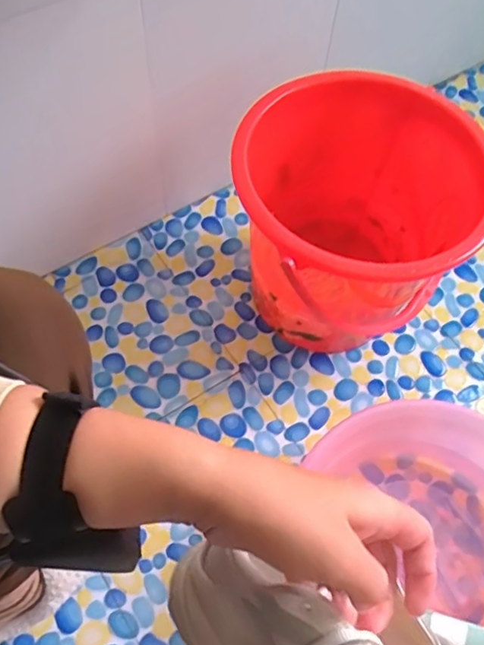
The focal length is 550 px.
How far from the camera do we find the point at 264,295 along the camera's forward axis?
2.534 ft

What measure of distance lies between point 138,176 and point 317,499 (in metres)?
0.689

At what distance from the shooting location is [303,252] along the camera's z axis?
1.919ft

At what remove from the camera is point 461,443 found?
28.29 inches

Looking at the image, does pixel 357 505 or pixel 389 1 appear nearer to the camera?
pixel 357 505

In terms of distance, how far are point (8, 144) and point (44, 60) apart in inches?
4.66

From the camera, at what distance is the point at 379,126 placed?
75.6cm

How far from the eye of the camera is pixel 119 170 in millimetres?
817

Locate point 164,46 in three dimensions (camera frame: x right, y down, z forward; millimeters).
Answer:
(-96, -342, 694)

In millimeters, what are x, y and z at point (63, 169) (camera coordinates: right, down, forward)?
(-243, -208, 753)

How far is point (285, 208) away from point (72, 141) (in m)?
0.329

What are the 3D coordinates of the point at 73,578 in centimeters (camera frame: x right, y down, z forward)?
(-18.9, 28.7, 60.5)

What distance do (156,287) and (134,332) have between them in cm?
8.4

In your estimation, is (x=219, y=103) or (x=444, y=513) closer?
(x=444, y=513)

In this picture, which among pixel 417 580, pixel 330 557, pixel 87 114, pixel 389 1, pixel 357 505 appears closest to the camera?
pixel 330 557

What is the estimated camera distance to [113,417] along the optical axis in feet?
0.919

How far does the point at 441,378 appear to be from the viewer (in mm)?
837

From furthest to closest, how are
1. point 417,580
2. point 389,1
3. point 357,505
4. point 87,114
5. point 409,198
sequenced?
point 389,1 → point 409,198 → point 87,114 → point 417,580 → point 357,505

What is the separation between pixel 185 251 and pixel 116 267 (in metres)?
0.115

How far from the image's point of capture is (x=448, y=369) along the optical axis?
84.5 cm

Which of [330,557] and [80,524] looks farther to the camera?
[80,524]

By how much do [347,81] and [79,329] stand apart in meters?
0.498

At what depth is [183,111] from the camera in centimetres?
80.5
